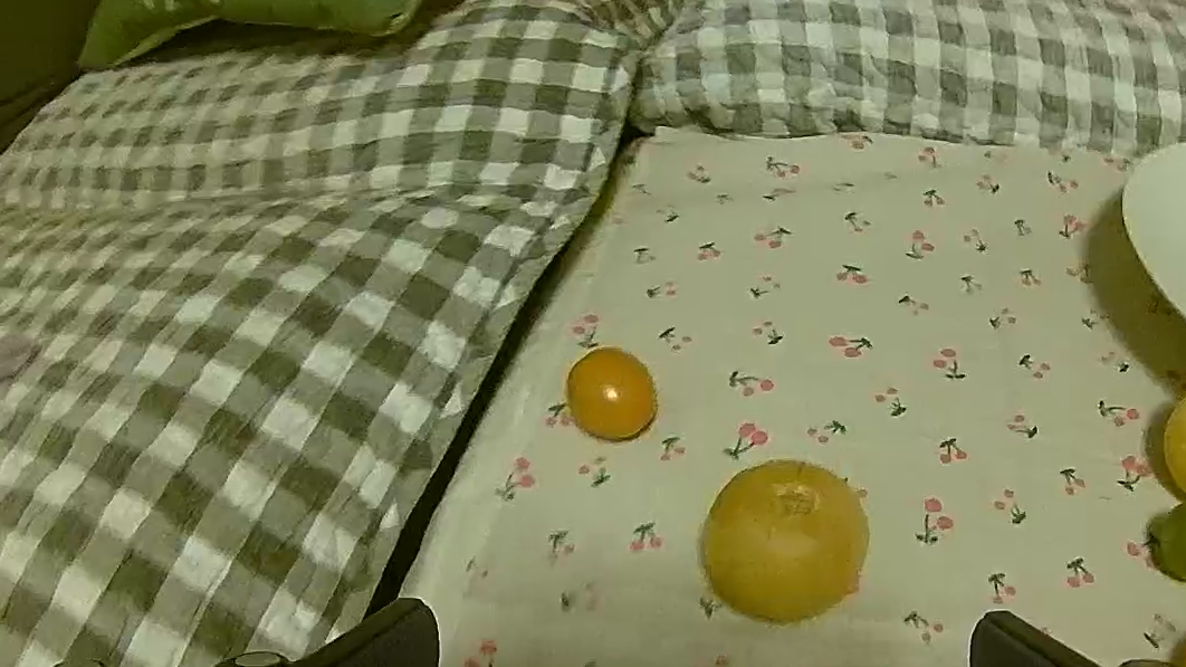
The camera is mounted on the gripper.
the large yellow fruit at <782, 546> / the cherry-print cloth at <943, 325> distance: 0.15 meters.
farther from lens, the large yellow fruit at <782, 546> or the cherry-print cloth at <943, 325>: The cherry-print cloth.
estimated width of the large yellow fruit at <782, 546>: 0.05 meters.
